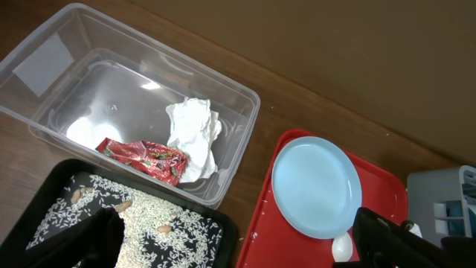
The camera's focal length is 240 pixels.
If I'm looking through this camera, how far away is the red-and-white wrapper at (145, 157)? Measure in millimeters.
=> 378 mm.
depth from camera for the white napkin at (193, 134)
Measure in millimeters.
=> 390 mm.
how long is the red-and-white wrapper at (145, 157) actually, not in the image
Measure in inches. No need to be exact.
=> 5 in.
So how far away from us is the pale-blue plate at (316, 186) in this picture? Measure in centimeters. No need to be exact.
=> 46 cm.
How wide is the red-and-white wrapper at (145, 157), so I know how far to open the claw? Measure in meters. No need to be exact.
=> 0.05 m.
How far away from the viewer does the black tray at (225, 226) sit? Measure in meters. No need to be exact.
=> 0.39 m.
